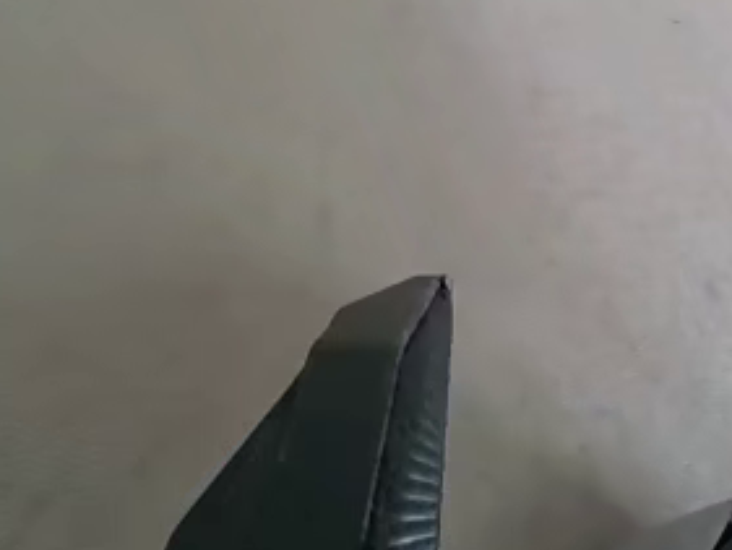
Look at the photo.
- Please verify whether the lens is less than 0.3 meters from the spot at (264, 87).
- Yes
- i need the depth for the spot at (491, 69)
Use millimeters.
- 186 millimeters
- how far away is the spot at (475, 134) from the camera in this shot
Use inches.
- 6.8 inches
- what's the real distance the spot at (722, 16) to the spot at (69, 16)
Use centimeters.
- 21.2 centimeters
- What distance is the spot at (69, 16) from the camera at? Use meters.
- 0.129 meters
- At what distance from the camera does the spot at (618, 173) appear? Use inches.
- 7.9 inches
